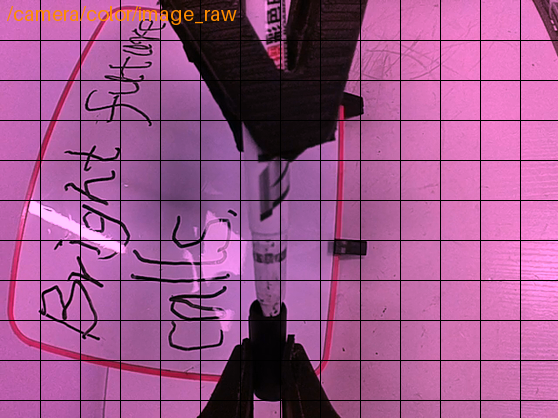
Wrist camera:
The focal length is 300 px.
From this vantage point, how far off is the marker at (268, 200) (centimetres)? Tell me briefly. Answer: Estimated at 6.4 centimetres.
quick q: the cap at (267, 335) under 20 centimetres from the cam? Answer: Yes
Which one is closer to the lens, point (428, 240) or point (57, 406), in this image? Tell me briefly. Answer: Point (428, 240).
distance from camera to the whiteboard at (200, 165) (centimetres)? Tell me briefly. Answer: Roughly 23.7 centimetres from the viewpoint.
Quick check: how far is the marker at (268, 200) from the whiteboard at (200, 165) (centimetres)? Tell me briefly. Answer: Close to 18.5 centimetres.
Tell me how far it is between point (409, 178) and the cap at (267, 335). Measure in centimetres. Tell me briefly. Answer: 22.9 centimetres or so.
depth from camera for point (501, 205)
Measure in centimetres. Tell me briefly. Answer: 19.8 centimetres or so.
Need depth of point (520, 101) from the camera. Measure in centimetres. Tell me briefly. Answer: 20.1 centimetres, roughly.
